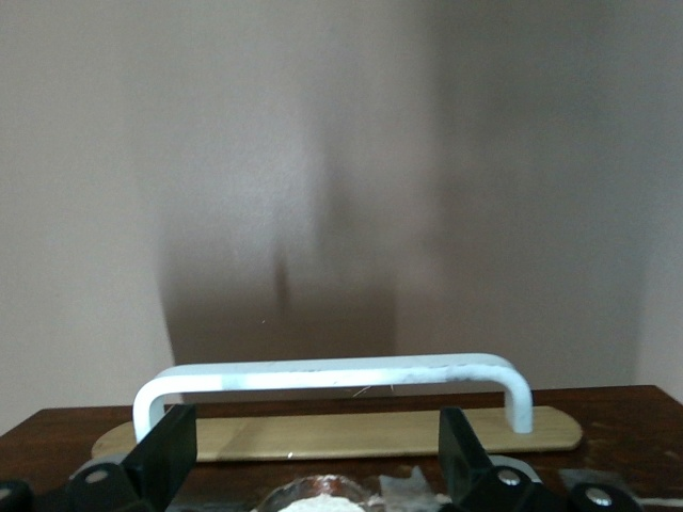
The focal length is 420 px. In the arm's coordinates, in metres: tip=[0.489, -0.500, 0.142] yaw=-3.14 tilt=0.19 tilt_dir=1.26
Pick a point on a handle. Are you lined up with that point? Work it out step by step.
Handle: at (331, 376)
Going straight down, the gripper lands at: (342, 290)
Offset right in the image: about 0.005 m (as if seen from straight overhead; perspective puts the point's pixel left of the landing spot)
Offset up in the image: about 0.013 m (as if seen from straight overhead; perspective puts the point's pixel below the landing spot)
Image right, in the arm's axes = (cos(yaw), sin(yaw)) = (cos(-3.14), sin(-3.14)) = (-1.000, -0.002)
Image up, in the arm's axes = (-sin(yaw), cos(yaw)) = (0.002, -1.000)
Move = offset right * image right + offset up * image up = 0.005 * (-1.000, -0.002) + 0.013 * (0.002, -1.000) = (-0.005, -0.013) m
Target = tip + move = (0.489, -0.500) + (-0.005, -0.013) = (0.484, -0.513) m
Distance to move = sqrt((-0.005)^2 + (-0.013)^2) = 0.014 m
Lined up (within 0.02 m)? 0.014 < 0.02, so yes
